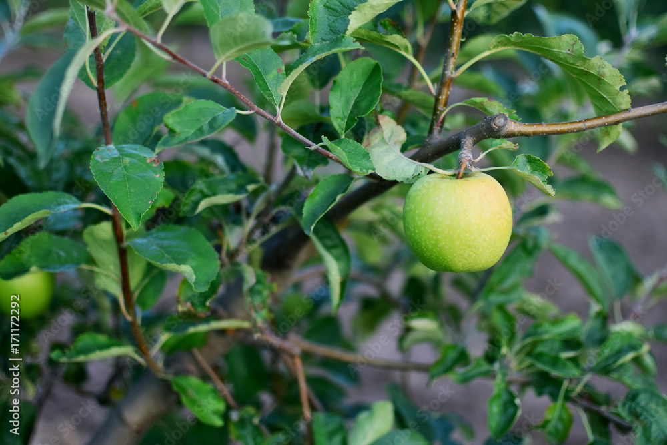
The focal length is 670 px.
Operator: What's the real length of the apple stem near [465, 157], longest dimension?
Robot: Looks like 2.8 centimetres.
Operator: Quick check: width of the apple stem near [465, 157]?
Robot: Around 0.9 centimetres, I'd say.
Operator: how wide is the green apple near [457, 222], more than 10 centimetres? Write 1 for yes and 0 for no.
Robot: 0
